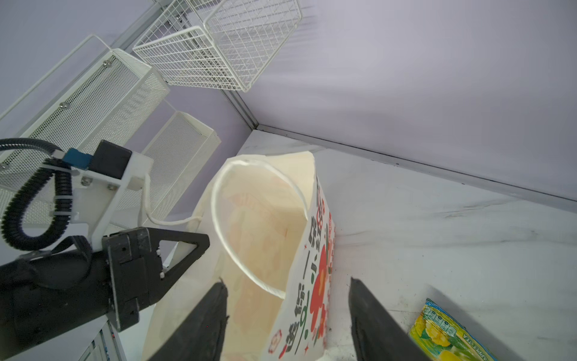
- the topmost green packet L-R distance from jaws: 223 millimetres to the right.
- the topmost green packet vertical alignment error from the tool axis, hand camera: 233 millimetres down.
